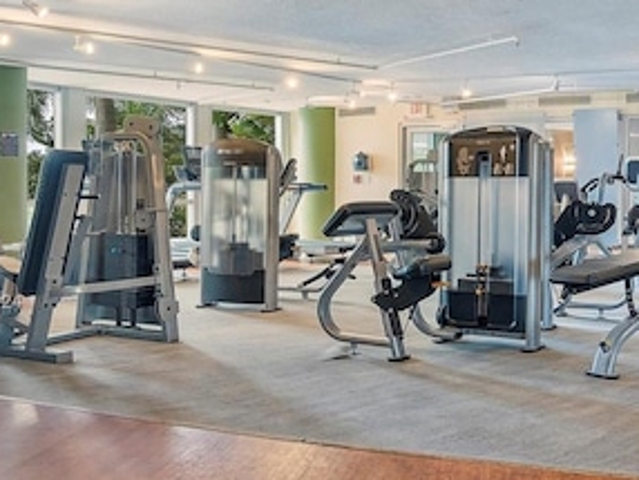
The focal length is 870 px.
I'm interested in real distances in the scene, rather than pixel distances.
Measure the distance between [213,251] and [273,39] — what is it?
9.83 feet

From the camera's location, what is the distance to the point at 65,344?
236 inches

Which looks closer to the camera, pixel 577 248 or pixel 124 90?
pixel 577 248

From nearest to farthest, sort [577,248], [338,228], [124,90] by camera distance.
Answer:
1. [338,228]
2. [577,248]
3. [124,90]

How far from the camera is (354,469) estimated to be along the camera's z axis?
2.92 m

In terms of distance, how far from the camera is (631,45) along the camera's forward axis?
31.4 feet

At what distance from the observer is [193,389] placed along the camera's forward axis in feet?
14.4

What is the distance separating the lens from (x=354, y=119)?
15920 millimetres

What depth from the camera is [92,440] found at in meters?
3.46

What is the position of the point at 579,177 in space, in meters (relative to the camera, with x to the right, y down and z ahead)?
(4.40, -1.07, 14.29)

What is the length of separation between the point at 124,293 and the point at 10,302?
984mm

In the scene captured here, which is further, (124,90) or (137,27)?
(124,90)

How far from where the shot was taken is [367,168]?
15.7 metres

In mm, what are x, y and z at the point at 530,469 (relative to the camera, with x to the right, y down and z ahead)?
(722, 791, 2859)

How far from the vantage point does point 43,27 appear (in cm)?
931

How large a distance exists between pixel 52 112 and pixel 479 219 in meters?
8.89

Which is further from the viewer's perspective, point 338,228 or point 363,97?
point 363,97

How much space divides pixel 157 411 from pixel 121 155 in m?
2.89

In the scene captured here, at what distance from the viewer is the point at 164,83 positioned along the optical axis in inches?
502

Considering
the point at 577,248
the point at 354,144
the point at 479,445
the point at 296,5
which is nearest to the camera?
the point at 479,445

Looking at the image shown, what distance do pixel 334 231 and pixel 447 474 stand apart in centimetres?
254

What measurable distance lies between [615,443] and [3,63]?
9745 millimetres

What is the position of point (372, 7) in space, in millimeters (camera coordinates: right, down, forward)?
(511, -2144, 8221)
